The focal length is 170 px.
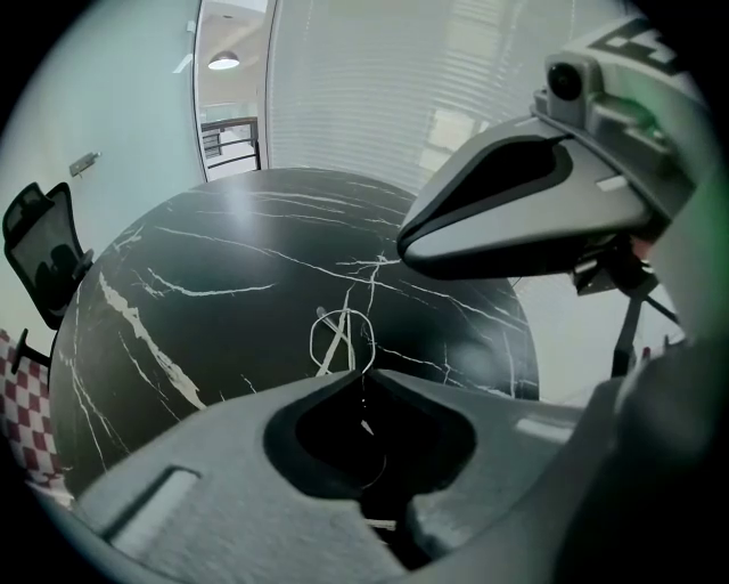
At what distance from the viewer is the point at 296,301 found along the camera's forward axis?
0.490 feet

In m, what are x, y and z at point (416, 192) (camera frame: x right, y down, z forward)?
(0.156, -0.283, 0.460)

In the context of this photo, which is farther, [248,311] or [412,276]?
[412,276]

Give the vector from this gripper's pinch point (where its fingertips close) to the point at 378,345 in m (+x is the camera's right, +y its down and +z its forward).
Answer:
(0.004, -0.007, 0.025)

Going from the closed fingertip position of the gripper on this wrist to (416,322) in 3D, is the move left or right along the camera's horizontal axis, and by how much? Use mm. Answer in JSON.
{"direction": "right", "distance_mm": 41}

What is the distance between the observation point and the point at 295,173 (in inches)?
15.99

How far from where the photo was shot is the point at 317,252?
7.76 inches

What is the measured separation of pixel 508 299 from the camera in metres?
0.201

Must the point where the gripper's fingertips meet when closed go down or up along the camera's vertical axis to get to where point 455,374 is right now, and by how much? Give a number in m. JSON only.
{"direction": "down", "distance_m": 0.020}

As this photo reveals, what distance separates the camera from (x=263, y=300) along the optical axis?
0.472 ft

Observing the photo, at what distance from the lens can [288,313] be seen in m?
0.140

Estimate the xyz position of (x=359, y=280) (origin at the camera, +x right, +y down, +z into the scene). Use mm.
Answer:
(-4, -8, 178)

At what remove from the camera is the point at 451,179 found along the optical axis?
0.235 ft

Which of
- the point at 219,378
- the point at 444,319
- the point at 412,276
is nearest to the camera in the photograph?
the point at 219,378

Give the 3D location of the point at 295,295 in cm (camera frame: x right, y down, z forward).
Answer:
(-6.3, 0.8, 15.3)

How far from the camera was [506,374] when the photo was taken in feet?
0.423

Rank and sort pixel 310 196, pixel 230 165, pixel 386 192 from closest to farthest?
pixel 310 196
pixel 386 192
pixel 230 165

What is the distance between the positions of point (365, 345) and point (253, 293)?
0.113 m

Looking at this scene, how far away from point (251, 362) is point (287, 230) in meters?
0.174

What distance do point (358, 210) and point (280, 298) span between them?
214 mm

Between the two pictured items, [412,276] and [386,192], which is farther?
[386,192]

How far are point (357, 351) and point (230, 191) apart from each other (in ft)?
1.432

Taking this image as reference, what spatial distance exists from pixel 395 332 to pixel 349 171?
53.6 centimetres

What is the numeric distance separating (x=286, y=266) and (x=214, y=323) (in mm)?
90

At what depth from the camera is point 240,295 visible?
0.467 feet

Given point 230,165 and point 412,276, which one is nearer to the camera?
point 412,276

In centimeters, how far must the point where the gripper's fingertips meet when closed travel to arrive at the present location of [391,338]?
3.6
